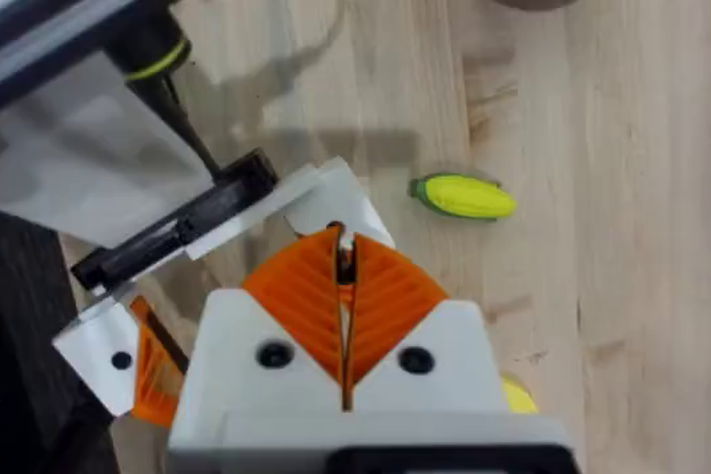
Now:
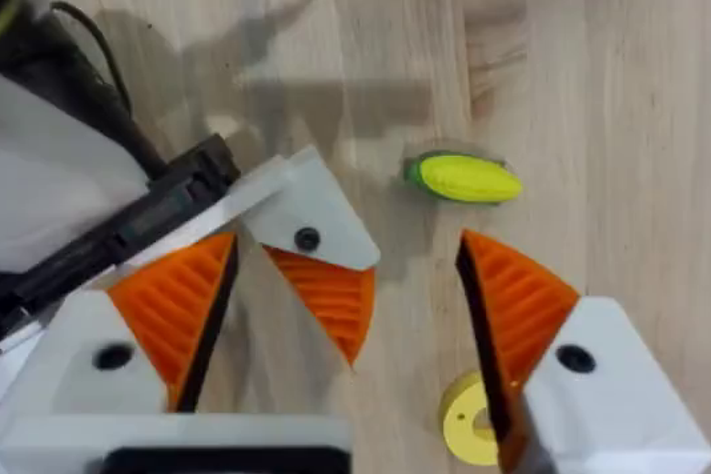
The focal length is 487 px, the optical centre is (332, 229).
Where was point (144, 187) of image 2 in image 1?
[210, 182]
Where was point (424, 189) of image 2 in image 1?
[428, 205]
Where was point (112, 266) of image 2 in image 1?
[181, 248]
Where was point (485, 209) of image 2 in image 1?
[483, 224]
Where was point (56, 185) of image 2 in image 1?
[153, 175]
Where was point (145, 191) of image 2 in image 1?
[212, 185]
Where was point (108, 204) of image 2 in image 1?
[184, 194]
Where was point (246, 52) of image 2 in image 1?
[275, 86]
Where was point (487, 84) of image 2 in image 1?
[483, 115]
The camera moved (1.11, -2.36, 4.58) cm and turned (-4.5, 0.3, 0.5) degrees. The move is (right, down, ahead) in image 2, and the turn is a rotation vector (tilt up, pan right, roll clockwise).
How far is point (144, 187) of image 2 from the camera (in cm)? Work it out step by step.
Same point in image 1: (210, 182)
Lens distortion: small
Without the rotation = (210, 182) rotated by (4.5, -0.3, -0.5) degrees = (205, 144)
Parallax in x = 205 - 144 = 61 px
Pixels from centre = 205 - 332 = -127 px
Depth = (focal length · move right - pixels from centre · move ahead) / parallax = (487 · 1.11 - (-127) · 4.58) / 61 = (540.57 - (-581.66)) / 61 = 1122.23 / 61 = 18.4 cm
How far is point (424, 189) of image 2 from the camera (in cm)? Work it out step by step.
Same point in image 1: (428, 205)
Lens distortion: small
Without the rotation = (428, 205) rotated by (4.5, -0.3, -0.5) degrees = (426, 166)
Parallax in y = 166 - 189 = -23 px
Pixels from centre = 166 - 229 = -63 px
Depth = (focal length · move down - pixels from centre · move ahead) / parallax = (487 · (-2.36) - (-63) · 4.58) / (-23) = (-1149.32 - (-288.54)) / (-23) = -860.78 / (-23) = 37.4 cm
